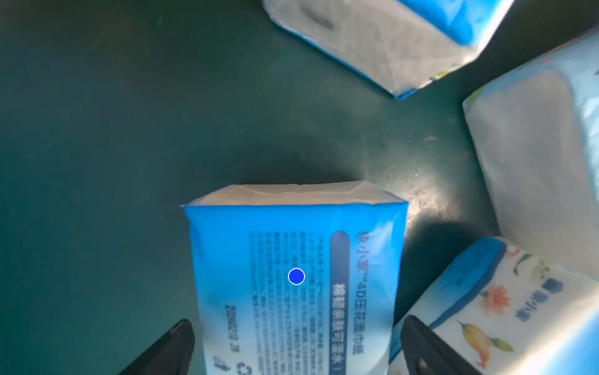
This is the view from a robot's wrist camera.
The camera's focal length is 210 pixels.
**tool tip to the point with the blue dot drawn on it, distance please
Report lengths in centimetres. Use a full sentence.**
The point with the blue dot drawn on it lies roughly 2.6 cm from the fingertips.

